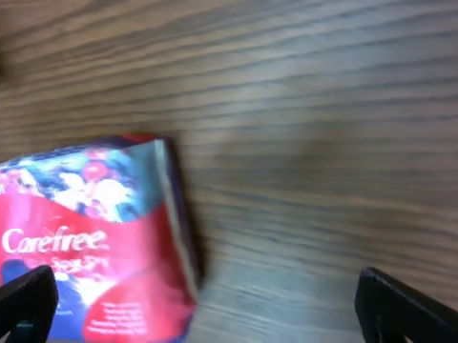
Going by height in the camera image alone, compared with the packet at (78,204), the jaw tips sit lower.
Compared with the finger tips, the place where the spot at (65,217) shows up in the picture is higher.
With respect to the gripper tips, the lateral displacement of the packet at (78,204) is 6.7 cm to the left.
